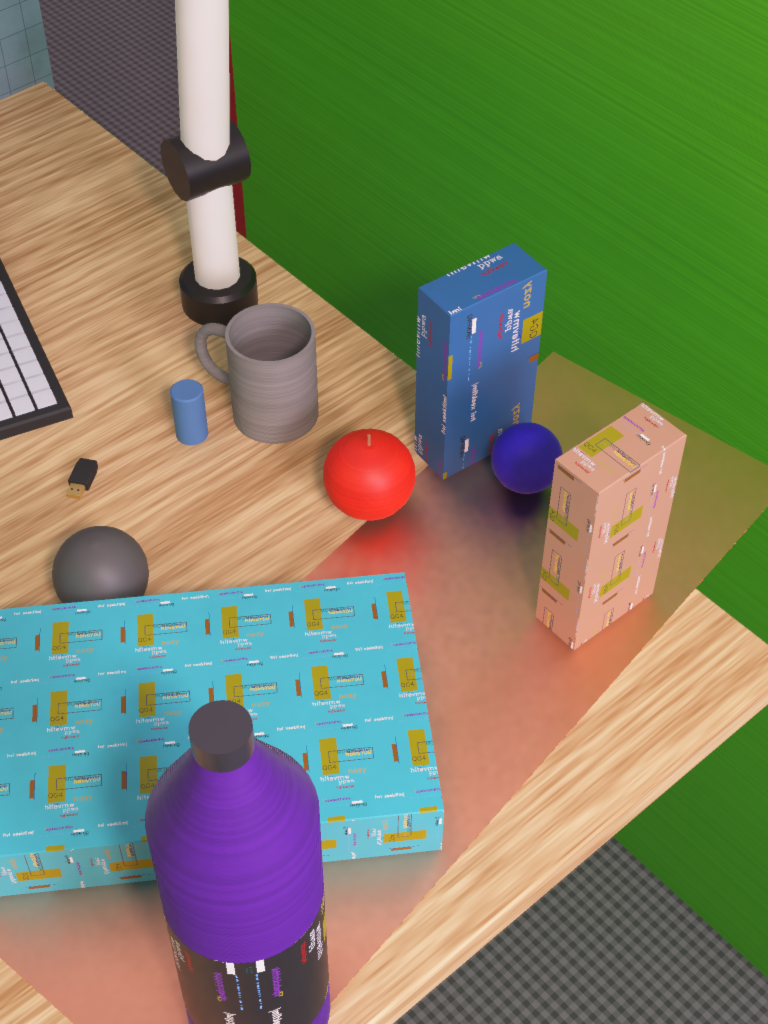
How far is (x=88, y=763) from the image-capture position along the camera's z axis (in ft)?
3.296

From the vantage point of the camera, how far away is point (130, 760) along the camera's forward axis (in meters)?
1.006

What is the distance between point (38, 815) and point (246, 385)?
1.313 ft

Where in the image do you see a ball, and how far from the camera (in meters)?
[99,566], 1.098 meters

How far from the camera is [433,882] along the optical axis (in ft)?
3.300

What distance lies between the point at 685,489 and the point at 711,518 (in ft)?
0.115

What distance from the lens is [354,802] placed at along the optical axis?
3.235 ft

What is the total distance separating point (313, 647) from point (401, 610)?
0.069m

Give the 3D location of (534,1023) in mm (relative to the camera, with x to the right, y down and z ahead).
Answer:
(185, 630, 1893)

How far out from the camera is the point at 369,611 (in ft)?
3.570

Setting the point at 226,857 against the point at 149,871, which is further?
the point at 149,871

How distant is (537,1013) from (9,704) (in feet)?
3.574

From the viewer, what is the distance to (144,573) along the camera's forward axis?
112.3cm

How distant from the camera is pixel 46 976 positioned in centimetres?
96.2

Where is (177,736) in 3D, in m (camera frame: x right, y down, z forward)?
(-0.137, 0.149, 1.019)

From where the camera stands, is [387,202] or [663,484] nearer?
[663,484]

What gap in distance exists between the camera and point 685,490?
4.052 ft

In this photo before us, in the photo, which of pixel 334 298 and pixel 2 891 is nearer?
pixel 2 891
